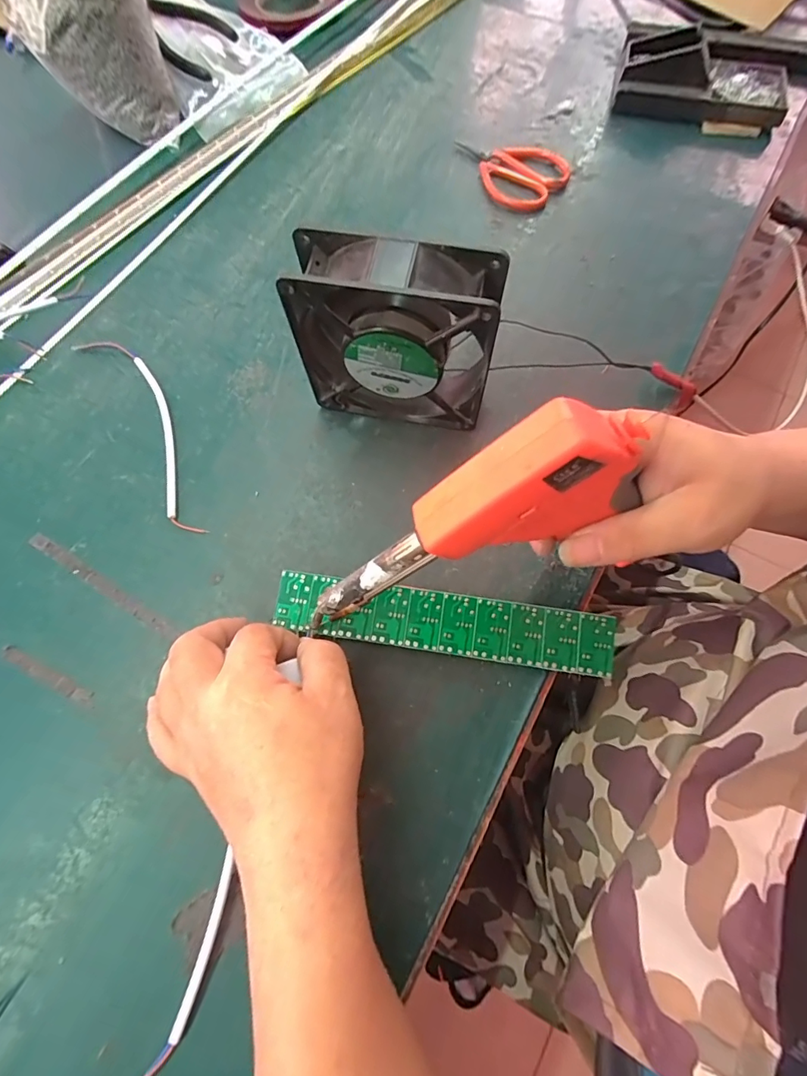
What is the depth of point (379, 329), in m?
0.273
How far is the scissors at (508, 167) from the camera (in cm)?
43.8
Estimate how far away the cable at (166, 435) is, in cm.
34.8
